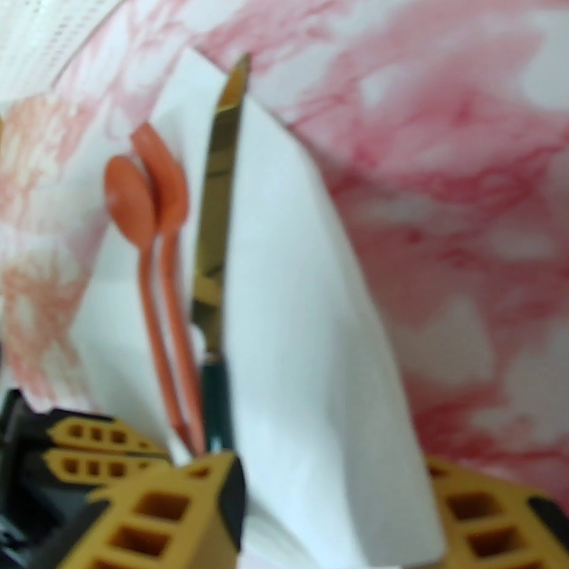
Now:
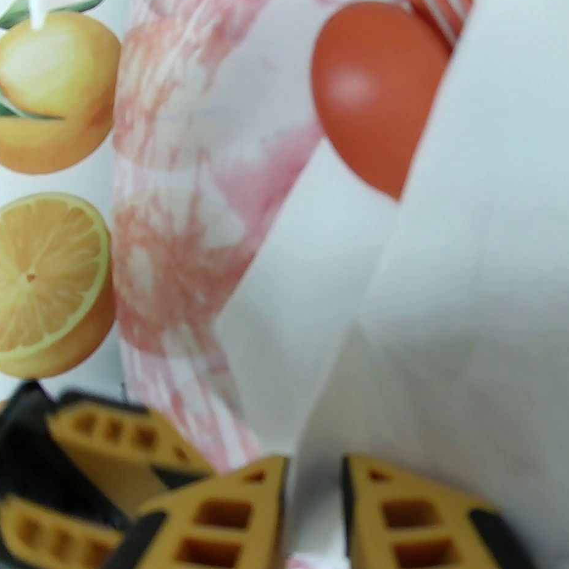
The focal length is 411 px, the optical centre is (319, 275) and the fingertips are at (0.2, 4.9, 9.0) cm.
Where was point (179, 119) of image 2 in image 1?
[44, 199]
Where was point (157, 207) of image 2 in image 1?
[32, 261]
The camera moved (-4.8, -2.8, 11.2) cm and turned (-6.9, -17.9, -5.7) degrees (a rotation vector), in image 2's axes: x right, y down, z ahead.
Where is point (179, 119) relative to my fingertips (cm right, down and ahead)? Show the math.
Same point in image 1: (44, 199)
Lens distortion: too large to triangulate
Depth by eye: about 21.9 cm
Right of the camera: about -8.3 cm
Down from the camera: about -9.3 cm
Offset = (right, down, depth) - fingertips = (-8.3, -9.3, 21.9) - (0.2, 4.9, 9.0) = (-8.5, -14.2, 12.9) cm
Between the fingers? no
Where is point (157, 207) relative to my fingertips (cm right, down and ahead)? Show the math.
Same point in image 1: (32, 261)
Lens distortion: too large to triangulate
Depth by eye: about 26.6 cm
Right of the camera: about -11.3 cm
Down from the camera: about -4.8 cm
Offset = (right, down, depth) - fingertips = (-11.3, -4.8, 26.6) - (0.2, 4.9, 9.0) = (-11.5, -9.7, 17.6) cm
Between the fingers? no
